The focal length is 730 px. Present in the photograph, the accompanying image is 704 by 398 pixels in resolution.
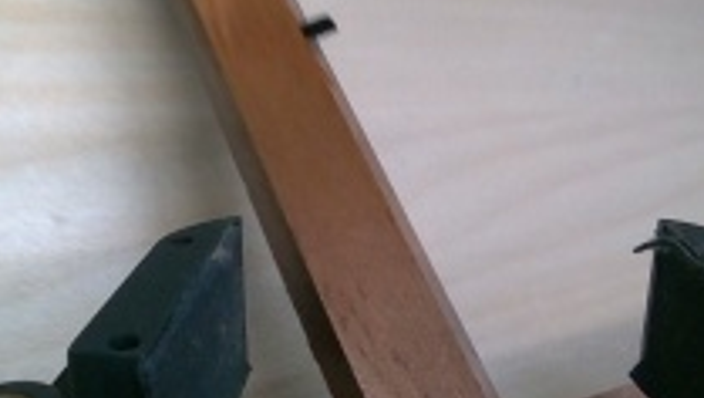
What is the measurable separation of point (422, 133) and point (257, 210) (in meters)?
0.077

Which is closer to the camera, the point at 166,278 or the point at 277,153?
the point at 166,278

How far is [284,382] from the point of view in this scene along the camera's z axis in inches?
5.11

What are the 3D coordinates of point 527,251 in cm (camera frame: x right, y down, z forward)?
(4.1, 1.2, 16.9)

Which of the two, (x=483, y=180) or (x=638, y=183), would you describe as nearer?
(x=483, y=180)

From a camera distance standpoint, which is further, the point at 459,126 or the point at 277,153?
the point at 459,126

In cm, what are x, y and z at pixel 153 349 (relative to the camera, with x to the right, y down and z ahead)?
(-1.8, 1.4, 6.9)

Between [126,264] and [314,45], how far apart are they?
0.164 feet

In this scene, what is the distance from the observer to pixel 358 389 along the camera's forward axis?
0.090 metres

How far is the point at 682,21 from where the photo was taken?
25.2 centimetres

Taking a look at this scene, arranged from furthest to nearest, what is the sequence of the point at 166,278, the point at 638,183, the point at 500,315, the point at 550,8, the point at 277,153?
the point at 550,8
the point at 638,183
the point at 500,315
the point at 277,153
the point at 166,278

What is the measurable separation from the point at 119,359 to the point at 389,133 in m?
0.110

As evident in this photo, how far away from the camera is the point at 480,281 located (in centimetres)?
15.9

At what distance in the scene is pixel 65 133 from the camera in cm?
13.6

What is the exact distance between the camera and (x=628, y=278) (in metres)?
0.180

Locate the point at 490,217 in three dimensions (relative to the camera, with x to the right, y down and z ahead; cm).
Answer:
(3.2, 0.4, 16.9)

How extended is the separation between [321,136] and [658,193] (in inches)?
4.97

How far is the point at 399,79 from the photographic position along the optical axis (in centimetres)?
17.8

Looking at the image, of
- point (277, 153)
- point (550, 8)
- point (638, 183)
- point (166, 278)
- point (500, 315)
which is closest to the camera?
point (166, 278)

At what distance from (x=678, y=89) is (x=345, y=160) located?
161 mm

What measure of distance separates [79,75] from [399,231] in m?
0.074

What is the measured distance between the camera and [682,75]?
236mm

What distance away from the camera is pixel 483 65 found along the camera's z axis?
0.194 meters
